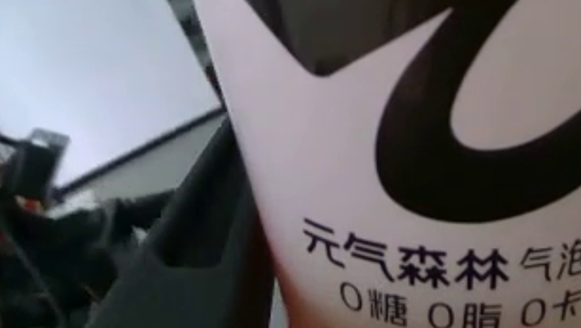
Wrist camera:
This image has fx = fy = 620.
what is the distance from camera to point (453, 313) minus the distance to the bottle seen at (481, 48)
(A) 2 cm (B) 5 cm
(A)
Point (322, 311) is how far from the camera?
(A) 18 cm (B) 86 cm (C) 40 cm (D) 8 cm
(D)
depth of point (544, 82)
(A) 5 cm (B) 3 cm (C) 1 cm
(A)
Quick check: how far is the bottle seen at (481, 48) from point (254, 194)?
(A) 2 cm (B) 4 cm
(B)
